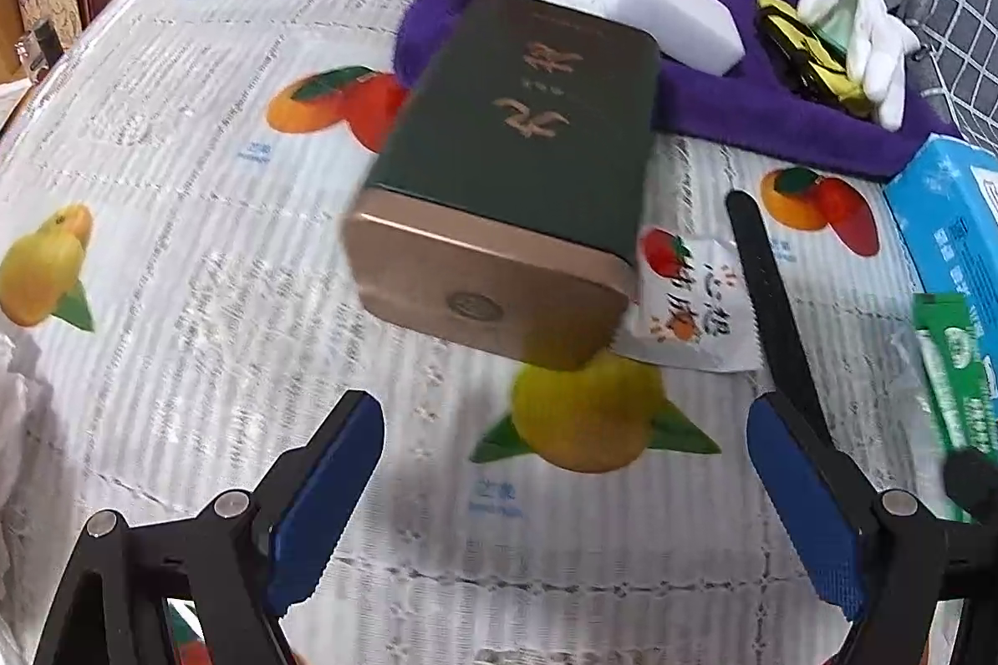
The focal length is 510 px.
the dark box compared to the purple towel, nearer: the dark box
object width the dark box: 7.5cm
